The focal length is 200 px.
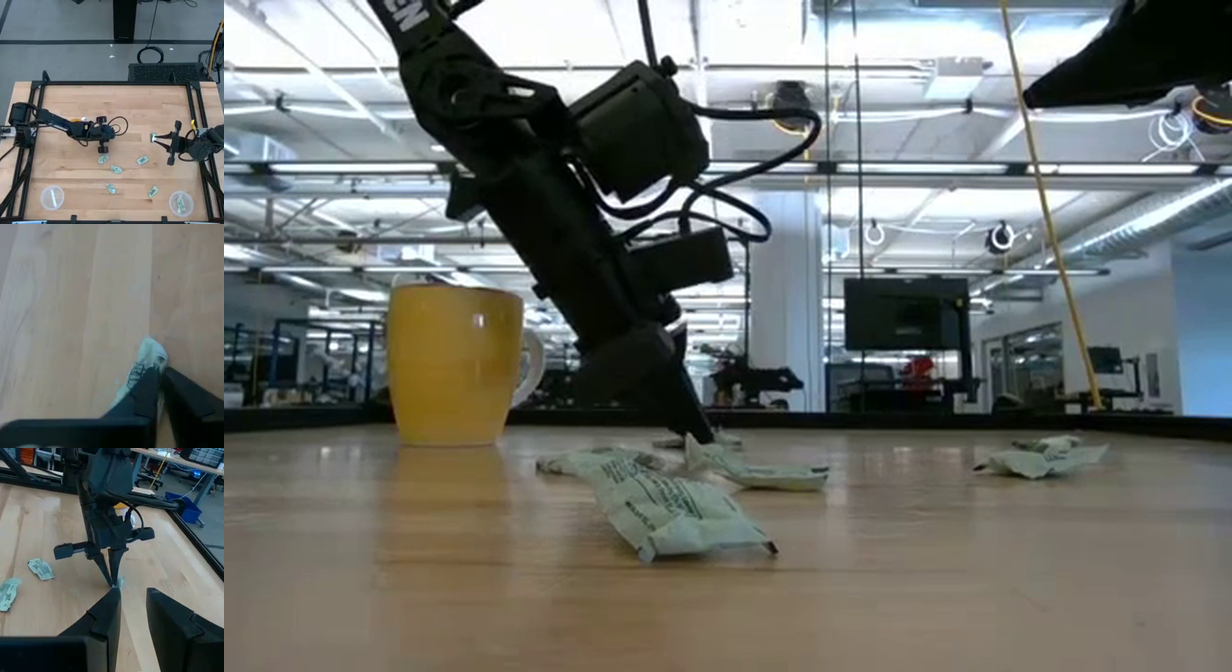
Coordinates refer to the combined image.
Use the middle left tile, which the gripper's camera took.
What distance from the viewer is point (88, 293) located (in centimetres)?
15.4

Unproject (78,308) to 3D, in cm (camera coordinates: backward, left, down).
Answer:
(-15.4, 2.4, -2.0)

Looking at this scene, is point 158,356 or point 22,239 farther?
point 22,239

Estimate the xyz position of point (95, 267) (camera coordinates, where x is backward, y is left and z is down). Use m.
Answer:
(-0.158, 0.012, -0.053)

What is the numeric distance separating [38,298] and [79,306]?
4.4 cm

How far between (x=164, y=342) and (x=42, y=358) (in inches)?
3.60

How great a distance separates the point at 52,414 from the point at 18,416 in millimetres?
30

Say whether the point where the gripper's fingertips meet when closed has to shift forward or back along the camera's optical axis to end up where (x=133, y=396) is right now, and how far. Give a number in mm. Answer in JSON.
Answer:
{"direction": "back", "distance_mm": 36}

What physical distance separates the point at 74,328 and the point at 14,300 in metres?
0.075

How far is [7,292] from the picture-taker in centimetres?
19.8

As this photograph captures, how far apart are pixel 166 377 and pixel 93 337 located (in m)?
0.063

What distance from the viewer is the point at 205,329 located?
107 mm

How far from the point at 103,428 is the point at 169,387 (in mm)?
58

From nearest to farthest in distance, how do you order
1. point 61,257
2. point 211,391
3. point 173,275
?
point 211,391, point 173,275, point 61,257

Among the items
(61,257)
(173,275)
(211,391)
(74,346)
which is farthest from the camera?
(61,257)

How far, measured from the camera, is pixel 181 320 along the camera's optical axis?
4.51 inches

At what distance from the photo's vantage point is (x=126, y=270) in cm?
14.3

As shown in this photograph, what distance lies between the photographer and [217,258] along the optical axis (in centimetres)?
11.5

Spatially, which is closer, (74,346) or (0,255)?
(74,346)

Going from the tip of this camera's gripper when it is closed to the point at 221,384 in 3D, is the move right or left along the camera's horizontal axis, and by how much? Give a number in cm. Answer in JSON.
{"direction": "right", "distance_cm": 3.0}

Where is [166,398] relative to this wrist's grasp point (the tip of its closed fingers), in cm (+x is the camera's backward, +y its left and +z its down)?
(1.1, -0.1, 1.1)

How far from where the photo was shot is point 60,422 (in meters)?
0.037

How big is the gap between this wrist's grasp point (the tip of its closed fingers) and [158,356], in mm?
10

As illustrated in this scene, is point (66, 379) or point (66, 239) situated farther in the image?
point (66, 239)

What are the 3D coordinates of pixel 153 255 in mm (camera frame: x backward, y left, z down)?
(-137, -29, -56)

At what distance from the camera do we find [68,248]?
0.178 meters

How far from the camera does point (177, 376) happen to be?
8.8 centimetres
